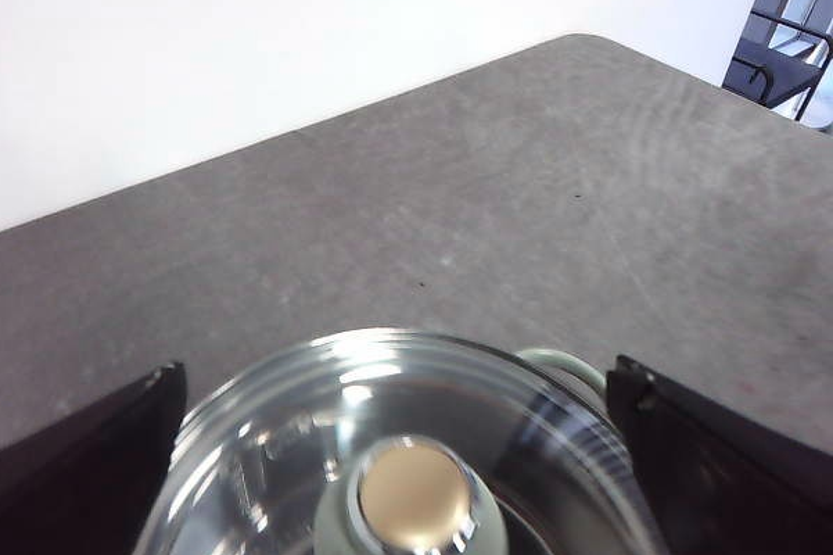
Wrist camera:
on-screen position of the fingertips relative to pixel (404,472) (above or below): above
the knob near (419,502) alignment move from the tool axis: right by 0.7 cm, then down by 8.9 cm
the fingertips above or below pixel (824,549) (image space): above
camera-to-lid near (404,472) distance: 23.0 cm
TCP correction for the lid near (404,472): right by 0.2 cm, then down by 8.4 cm
